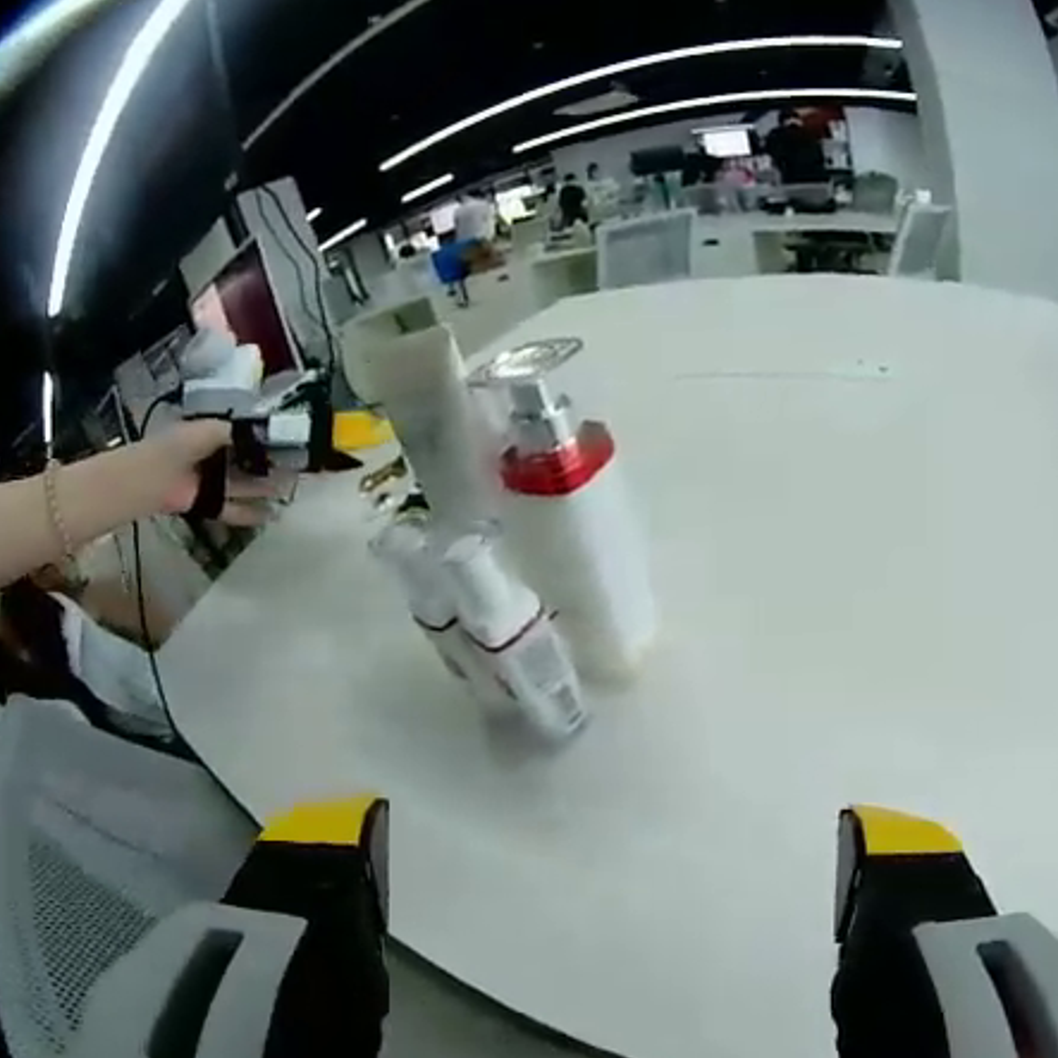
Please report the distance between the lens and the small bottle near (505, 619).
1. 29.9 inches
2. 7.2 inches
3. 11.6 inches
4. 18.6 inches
2. 7.2 inches
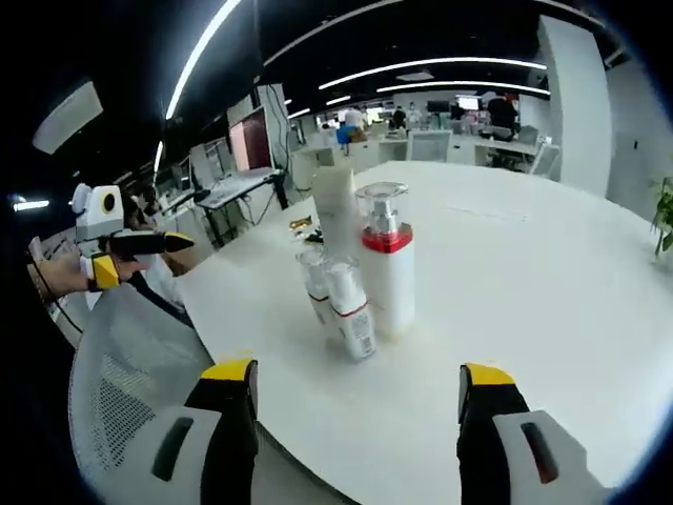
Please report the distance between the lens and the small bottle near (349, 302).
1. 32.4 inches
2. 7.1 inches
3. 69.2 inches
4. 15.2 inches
2. 7.1 inches
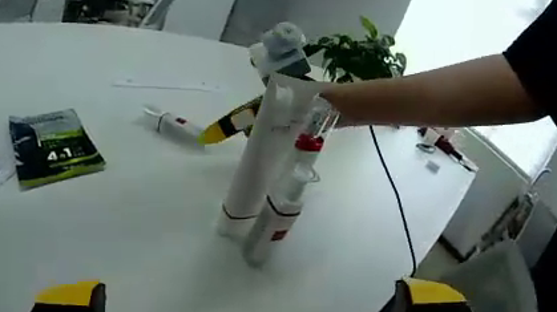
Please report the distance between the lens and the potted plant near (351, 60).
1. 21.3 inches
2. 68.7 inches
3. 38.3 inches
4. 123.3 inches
3. 38.3 inches
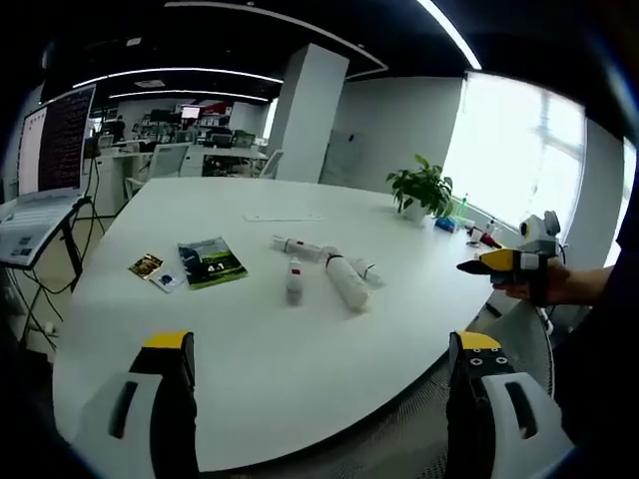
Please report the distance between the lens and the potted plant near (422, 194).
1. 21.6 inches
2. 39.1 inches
2. 39.1 inches
